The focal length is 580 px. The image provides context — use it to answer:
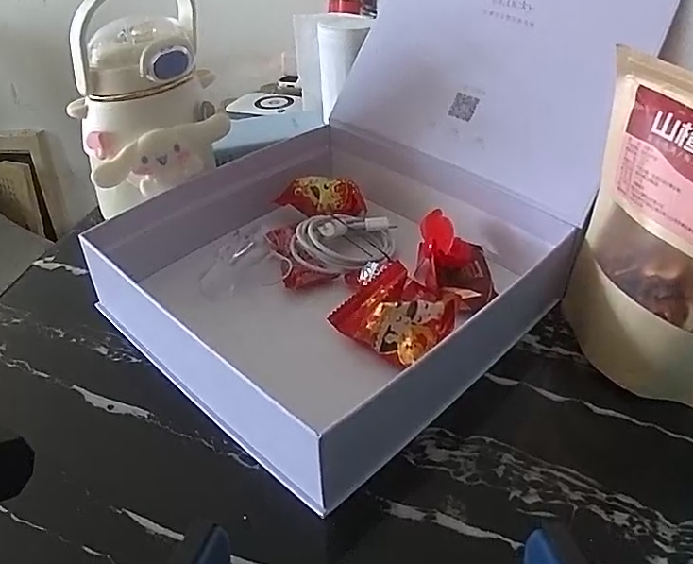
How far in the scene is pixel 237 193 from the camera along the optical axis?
424 mm

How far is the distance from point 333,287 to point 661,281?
0.669 ft

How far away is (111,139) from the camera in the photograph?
0.373 meters

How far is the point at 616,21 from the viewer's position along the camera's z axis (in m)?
0.333

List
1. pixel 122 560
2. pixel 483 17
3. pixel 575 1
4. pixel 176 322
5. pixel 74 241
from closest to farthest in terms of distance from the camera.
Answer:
pixel 122 560 < pixel 176 322 < pixel 575 1 < pixel 483 17 < pixel 74 241

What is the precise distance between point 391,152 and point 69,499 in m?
0.322

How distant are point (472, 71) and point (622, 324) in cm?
20.6

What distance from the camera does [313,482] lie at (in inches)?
9.63

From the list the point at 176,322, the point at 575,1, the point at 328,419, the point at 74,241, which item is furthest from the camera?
the point at 74,241

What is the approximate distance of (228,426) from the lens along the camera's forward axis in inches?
11.48

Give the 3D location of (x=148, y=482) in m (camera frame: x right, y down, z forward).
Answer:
(-0.101, 0.098, 0.268)

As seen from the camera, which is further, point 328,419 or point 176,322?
point 328,419

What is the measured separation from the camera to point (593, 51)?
34.1 cm

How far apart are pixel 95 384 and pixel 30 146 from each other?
0.800m

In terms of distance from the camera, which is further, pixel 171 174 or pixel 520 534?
pixel 171 174

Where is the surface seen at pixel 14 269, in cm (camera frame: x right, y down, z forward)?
(-56.6, -4.1, 88.1)

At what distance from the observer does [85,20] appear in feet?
1.078

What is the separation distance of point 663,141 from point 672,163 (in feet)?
0.043

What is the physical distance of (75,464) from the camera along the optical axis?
275mm

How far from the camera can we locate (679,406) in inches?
11.91

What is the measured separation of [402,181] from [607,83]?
16.9 cm

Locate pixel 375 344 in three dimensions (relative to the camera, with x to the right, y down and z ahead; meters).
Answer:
(0.016, 0.035, 0.322)

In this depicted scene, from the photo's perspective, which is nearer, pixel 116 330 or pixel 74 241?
pixel 116 330
